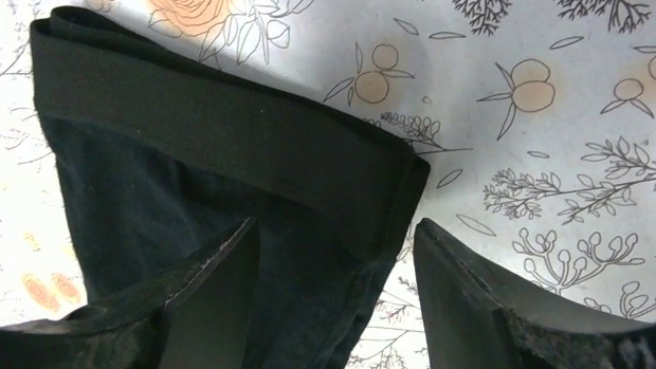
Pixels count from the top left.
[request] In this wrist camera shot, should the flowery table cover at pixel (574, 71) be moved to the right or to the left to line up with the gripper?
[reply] Left.
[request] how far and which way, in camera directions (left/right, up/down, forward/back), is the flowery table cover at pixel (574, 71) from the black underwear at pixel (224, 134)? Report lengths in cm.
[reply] Right 10 cm, then up 1 cm, then back 5 cm.
